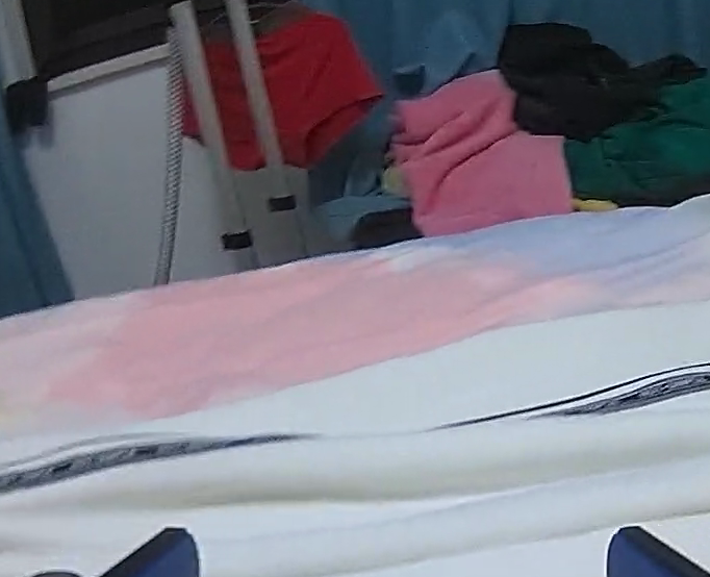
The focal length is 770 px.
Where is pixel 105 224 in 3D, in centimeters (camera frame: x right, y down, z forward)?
(-61.6, -16.7, 185.7)

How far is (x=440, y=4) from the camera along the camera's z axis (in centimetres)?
160.2

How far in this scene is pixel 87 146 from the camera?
5.921 ft

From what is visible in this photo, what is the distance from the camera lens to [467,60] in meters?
1.550

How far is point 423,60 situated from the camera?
1.604 metres

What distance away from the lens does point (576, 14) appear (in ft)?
5.317

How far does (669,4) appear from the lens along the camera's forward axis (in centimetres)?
159.1

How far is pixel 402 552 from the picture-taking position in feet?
1.052

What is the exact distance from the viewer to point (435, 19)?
1.607m

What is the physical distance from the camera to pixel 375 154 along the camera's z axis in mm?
1504

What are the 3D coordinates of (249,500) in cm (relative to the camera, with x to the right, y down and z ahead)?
(-5.2, 10.1, 36.2)
